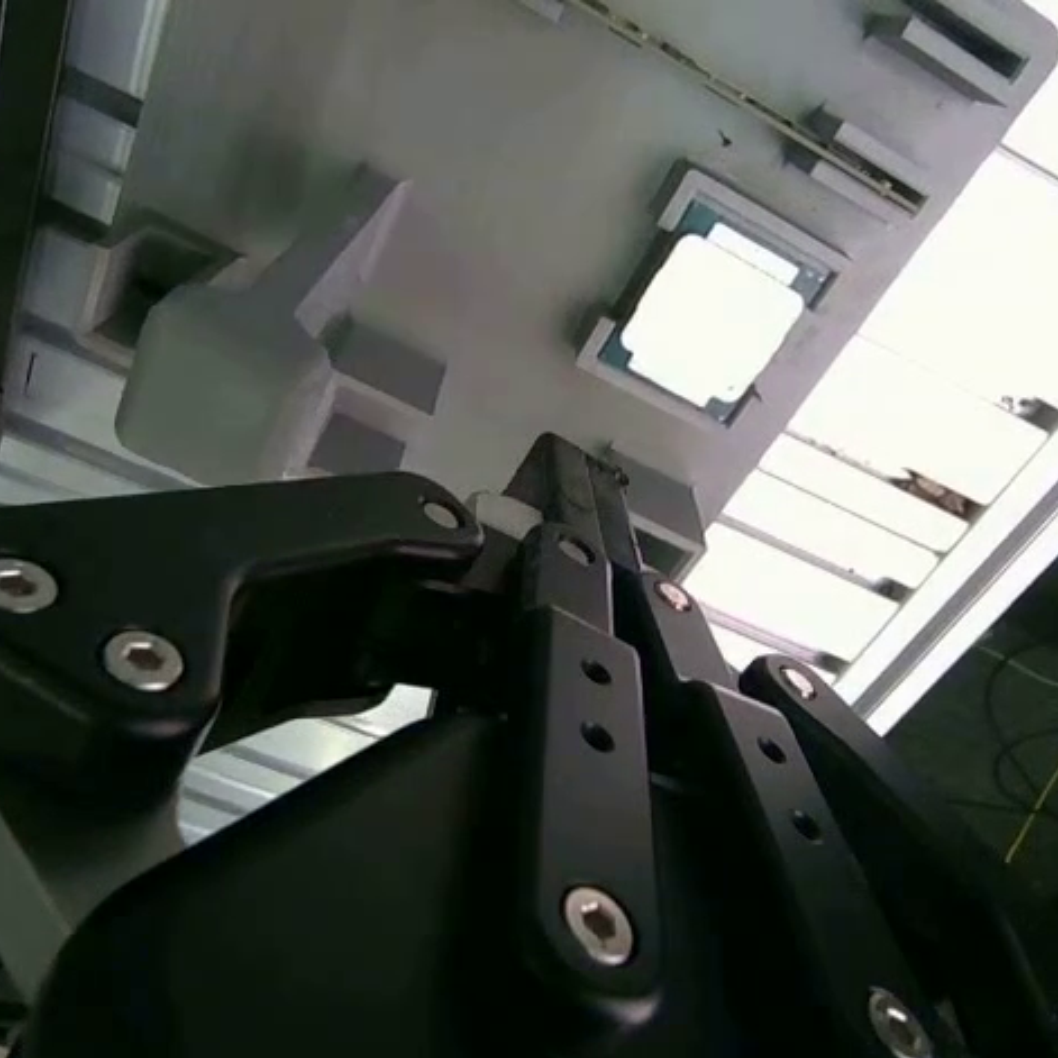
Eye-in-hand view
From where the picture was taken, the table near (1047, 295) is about 27.3 cm away.
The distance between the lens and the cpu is 25.8 cm.
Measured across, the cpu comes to 4.3 cm.
